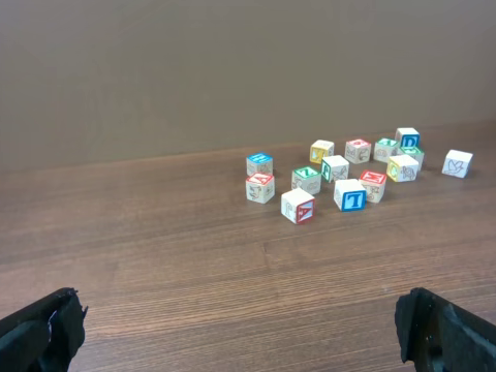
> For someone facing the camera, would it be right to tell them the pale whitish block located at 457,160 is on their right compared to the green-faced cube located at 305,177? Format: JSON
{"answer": "no"}
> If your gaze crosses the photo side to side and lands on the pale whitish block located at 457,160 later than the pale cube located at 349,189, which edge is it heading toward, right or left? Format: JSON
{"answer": "right"}
